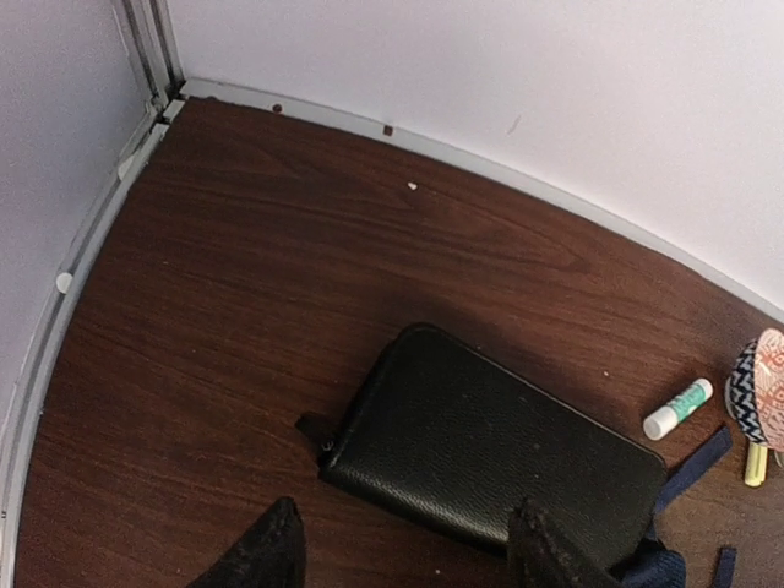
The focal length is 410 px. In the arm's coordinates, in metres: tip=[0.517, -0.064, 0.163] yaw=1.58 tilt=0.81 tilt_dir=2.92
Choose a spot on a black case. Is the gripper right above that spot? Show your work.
Black case: at (447, 440)
Going straight down, the gripper lands at: (351, 484)
Offset right in the image ≈ 0.051 m
Offset up in the image ≈ 0.026 m
Image right, in the arm's axes = (cos(yaw), sin(yaw)) = (cos(1.58), sin(1.58)) = (-0.009, 1.000)
Image up, in the arm's axes = (-sin(yaw), cos(yaw)) = (-1.000, -0.009)
Move = offset right × image right + offset up × image up = 0.051 × (-0.009, 1.000) + 0.026 × (-1.000, -0.009) = (-0.026, 0.051) m
Goal = tip + move = (0.517, -0.064) + (-0.026, 0.051) = (0.491, -0.013) m
Length of the move = √((-0.026)² + 0.051²) = 0.057 m
Lined up (within 0.02 m)? 0.057 ≥ 0.02, so no
